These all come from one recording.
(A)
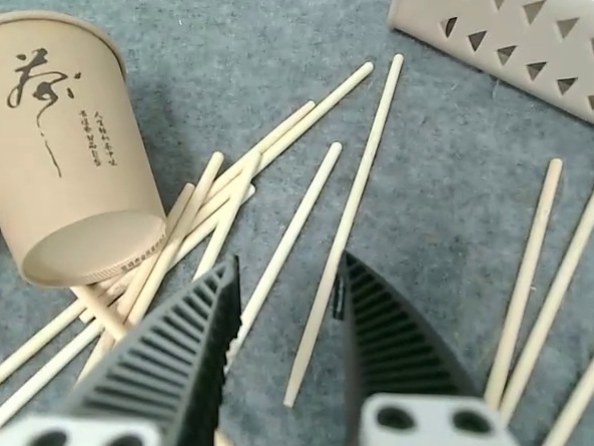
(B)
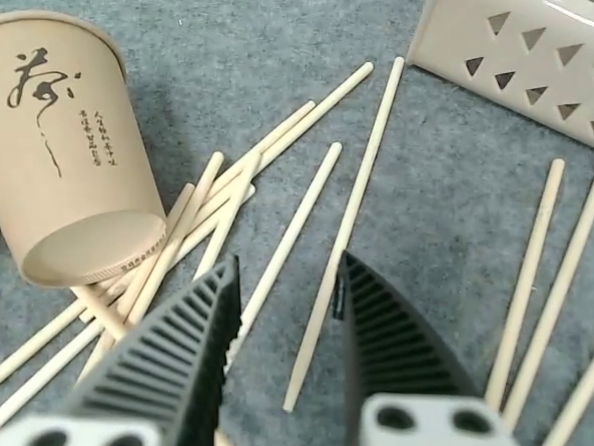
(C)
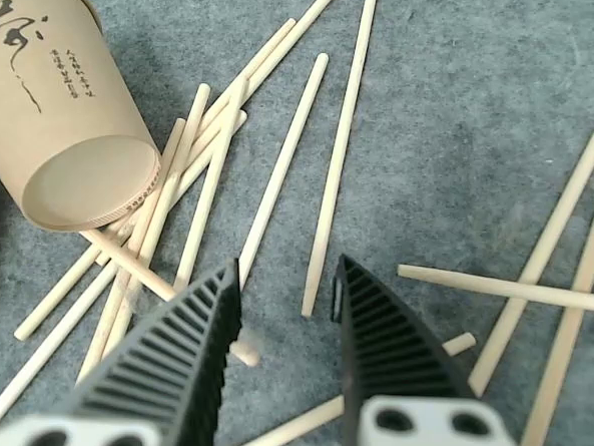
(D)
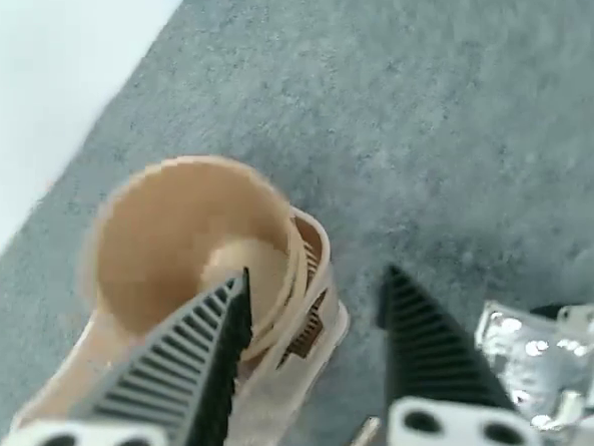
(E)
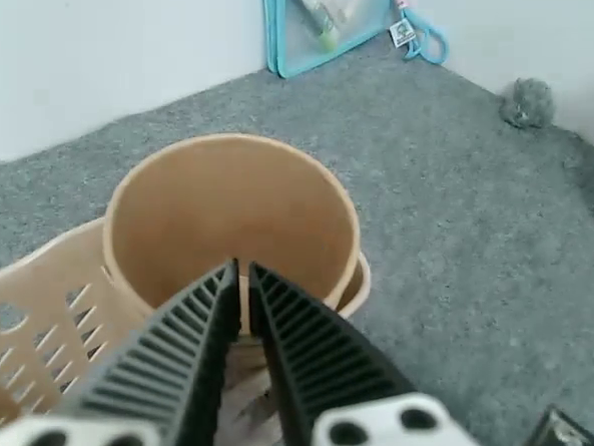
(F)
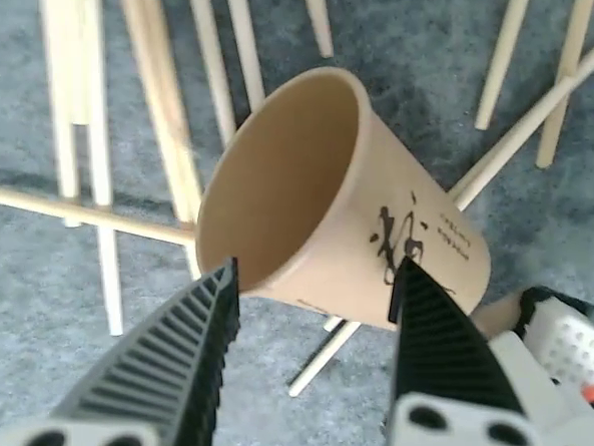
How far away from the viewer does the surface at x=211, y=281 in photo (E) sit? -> 12.0 centimetres.
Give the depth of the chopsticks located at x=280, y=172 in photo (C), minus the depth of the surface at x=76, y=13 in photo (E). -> -17.4 centimetres.
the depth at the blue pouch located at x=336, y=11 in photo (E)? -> 57.0 centimetres.
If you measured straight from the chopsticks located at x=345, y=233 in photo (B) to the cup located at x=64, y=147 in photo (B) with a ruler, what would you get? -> 11.8 centimetres.
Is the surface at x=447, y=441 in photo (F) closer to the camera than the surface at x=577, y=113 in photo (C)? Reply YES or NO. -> YES.
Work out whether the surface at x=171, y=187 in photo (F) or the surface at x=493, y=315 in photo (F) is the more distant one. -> The surface at x=493, y=315 in photo (F).
